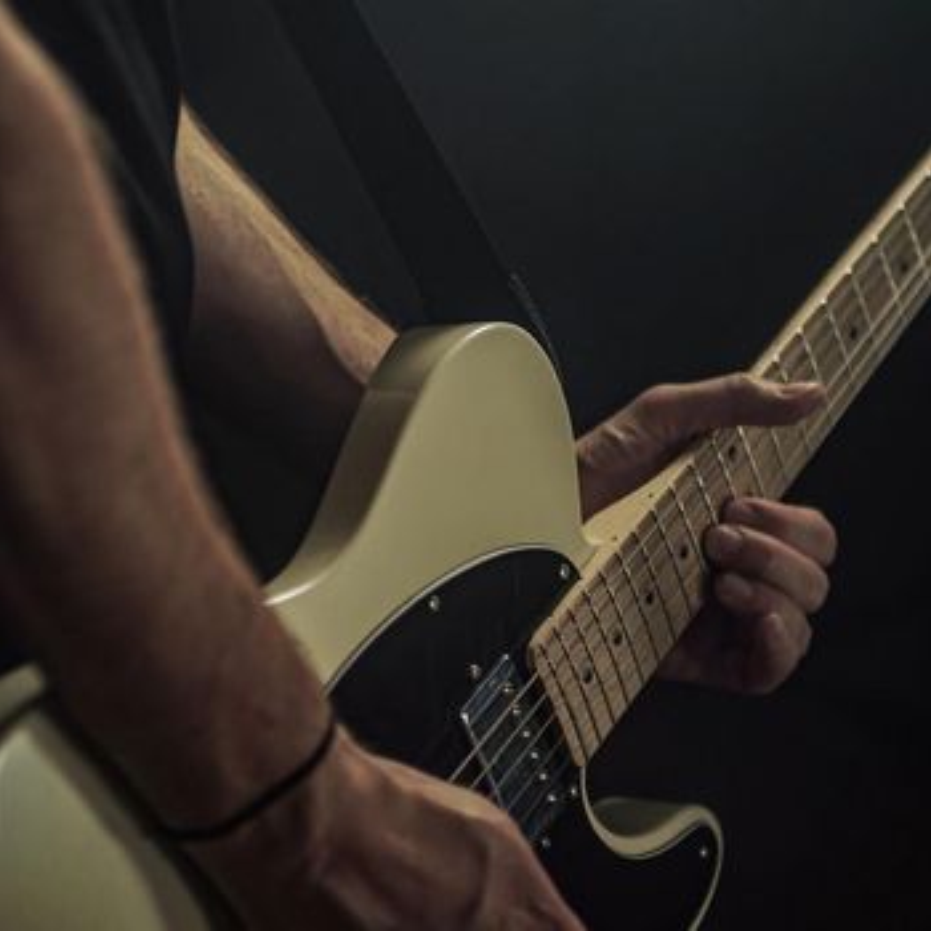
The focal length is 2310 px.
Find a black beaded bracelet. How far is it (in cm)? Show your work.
Position in the image: (262, 796)
Endpoints: (176, 841), (336, 738)
Span in the image = √((336 - 176)² + (841 - 738)²) = 190 px
Actual span ≈ 6.3 cm
Depth = focal length × actual span / span in the image = 2310 × 6.3 / 190 = 76.6 cm
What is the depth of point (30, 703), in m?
0.752
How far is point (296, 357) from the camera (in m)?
1.048
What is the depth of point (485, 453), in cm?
91.0
